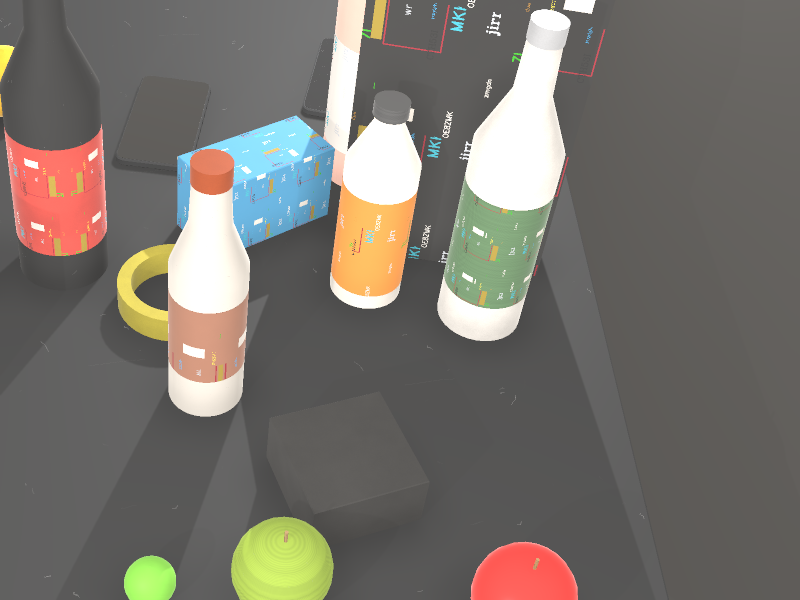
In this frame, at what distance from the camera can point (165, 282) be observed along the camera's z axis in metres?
1.03

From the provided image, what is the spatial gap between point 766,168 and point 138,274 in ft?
2.23

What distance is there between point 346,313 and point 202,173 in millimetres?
285

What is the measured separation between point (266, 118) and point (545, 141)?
429 millimetres

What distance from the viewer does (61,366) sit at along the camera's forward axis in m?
0.94

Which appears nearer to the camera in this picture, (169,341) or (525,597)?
(525,597)

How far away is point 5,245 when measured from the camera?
1041mm

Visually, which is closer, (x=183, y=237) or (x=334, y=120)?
(x=183, y=237)

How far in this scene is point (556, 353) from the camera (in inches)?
40.72

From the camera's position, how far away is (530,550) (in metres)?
0.79

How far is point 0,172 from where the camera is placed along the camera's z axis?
3.655 feet

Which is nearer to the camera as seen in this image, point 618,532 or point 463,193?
point 618,532

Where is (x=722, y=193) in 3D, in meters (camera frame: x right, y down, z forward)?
(0.382, -0.126, 1.368)

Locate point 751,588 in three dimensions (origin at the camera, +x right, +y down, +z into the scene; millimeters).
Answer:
(370, 304, 1217)

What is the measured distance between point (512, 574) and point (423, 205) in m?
0.40

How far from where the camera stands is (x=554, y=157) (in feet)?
3.00

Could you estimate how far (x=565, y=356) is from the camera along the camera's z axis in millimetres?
1033

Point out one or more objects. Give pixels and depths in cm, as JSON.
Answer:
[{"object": "bottle", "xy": [507, 194], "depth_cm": 92.2}]
